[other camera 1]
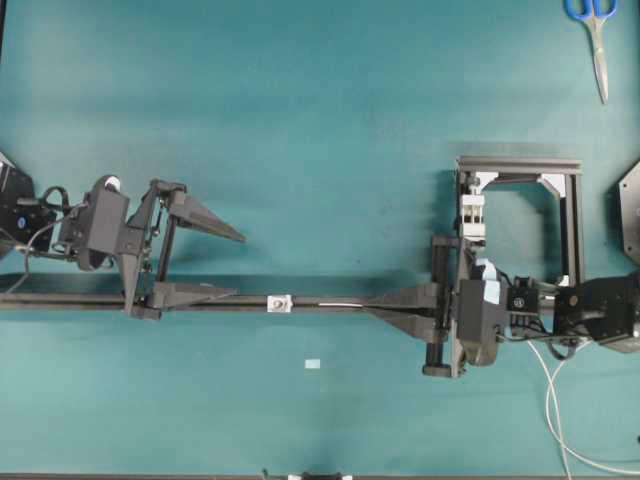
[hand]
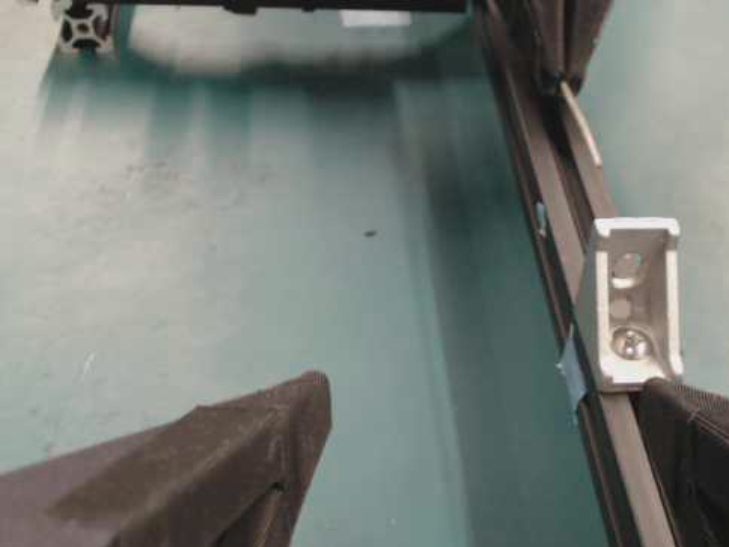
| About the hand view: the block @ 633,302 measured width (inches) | 0.9 |
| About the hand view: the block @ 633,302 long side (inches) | 1.5 |
